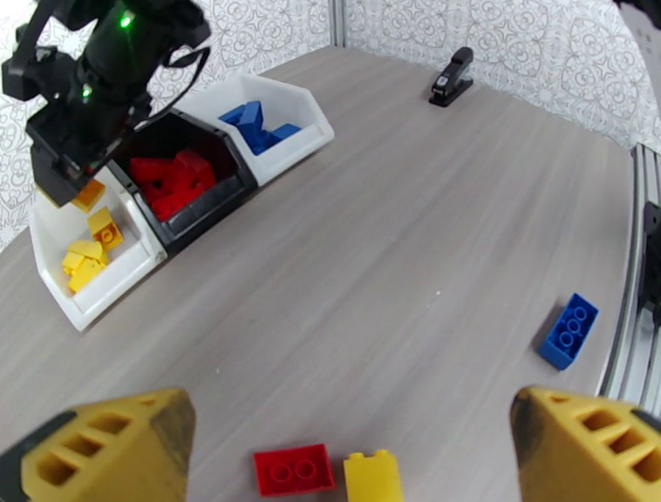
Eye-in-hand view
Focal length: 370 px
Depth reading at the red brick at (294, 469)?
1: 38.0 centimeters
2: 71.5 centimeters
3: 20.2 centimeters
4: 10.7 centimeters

3

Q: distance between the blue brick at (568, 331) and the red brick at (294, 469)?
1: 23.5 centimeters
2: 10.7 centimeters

1

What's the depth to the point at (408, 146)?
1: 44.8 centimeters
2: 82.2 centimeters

1

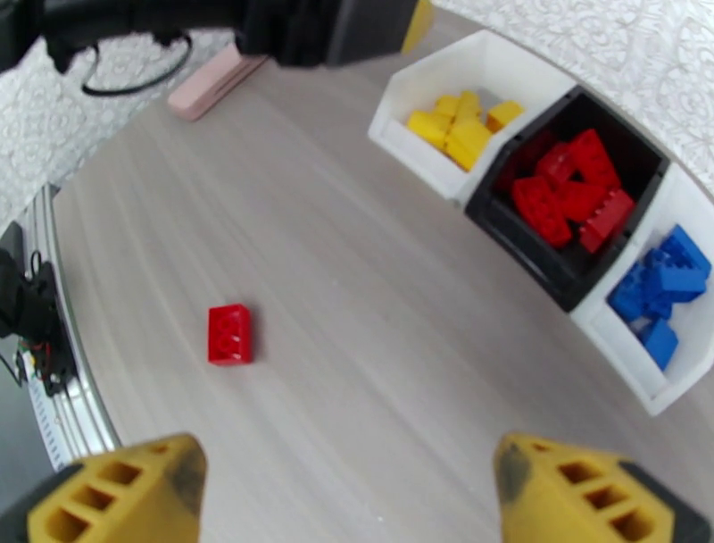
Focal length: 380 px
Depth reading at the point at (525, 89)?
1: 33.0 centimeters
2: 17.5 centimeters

1

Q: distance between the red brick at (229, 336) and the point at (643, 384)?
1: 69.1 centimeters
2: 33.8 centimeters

2

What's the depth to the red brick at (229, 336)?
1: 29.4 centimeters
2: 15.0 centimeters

1

